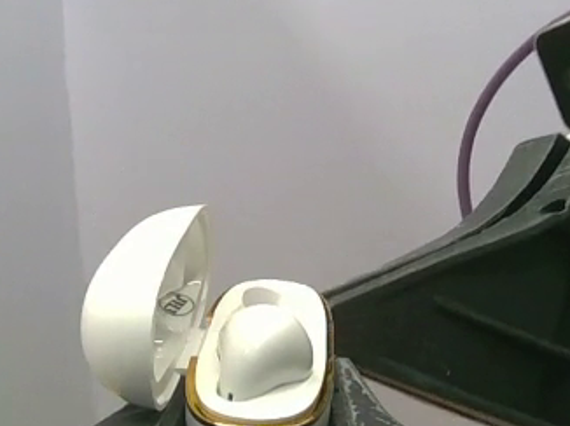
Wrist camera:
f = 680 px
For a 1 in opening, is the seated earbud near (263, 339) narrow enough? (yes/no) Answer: yes
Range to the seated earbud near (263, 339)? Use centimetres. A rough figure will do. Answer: 11 cm.
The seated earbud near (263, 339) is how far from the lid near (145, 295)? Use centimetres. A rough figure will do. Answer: Looks like 2 cm.
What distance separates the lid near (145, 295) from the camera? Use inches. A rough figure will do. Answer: 4 in, roughly.
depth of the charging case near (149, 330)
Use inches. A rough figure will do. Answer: About 4 in from the camera.
